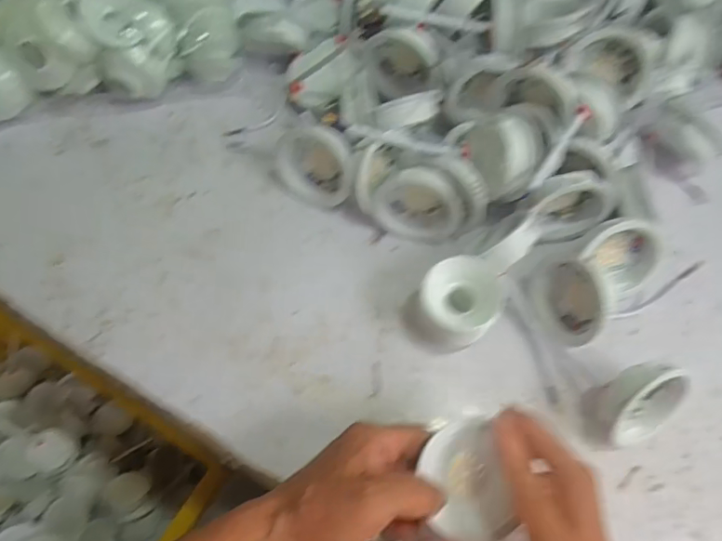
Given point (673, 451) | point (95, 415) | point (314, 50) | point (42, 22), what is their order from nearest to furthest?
1. point (673, 451)
2. point (42, 22)
3. point (314, 50)
4. point (95, 415)

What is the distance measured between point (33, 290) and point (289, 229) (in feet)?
0.698

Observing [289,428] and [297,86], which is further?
[297,86]

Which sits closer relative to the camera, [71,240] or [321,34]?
[71,240]

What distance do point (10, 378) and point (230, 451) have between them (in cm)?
83.6

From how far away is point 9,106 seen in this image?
47.9 cm

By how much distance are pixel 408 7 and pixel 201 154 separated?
224mm

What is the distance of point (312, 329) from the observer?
0.425 metres

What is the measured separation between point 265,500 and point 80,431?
752 mm

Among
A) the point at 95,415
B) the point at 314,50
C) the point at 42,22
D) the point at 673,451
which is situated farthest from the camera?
the point at 95,415

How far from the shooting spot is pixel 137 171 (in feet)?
1.588

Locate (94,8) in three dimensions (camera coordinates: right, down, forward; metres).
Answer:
(-0.230, -0.226, 0.456)

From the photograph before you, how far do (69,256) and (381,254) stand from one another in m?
0.265

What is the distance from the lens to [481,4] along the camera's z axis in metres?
0.454

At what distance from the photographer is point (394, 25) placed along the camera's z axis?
1.495 ft

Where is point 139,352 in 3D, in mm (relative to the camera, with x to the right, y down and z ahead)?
(-174, 64, 413)

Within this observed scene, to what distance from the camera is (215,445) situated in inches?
15.19

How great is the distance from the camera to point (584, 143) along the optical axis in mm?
442

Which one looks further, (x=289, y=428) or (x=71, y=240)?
(x=71, y=240)

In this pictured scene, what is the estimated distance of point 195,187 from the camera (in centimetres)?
47.5

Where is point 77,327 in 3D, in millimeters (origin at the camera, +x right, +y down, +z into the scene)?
(-226, 46, 421)

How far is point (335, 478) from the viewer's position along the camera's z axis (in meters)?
0.298

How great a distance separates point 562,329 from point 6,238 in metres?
0.467
